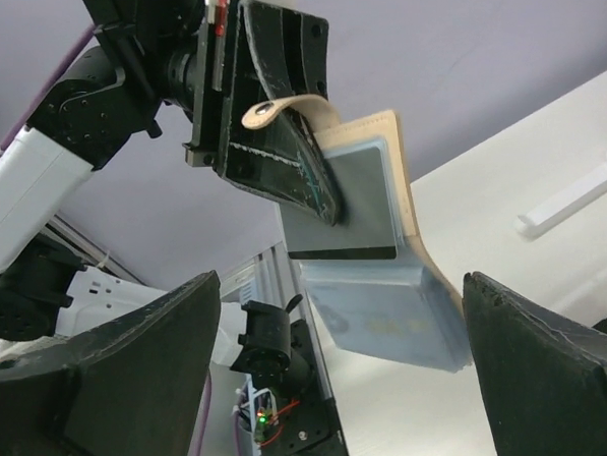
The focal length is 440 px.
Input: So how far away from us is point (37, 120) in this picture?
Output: 33.1 centimeters.
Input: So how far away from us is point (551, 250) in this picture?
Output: 55.5 centimeters.
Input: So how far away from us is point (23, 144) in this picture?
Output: 34.3 centimeters.
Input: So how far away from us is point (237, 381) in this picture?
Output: 69.8 centimeters.
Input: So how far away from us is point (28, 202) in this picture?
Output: 37.8 centimeters.
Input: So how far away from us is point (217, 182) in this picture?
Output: 78.4 centimeters.
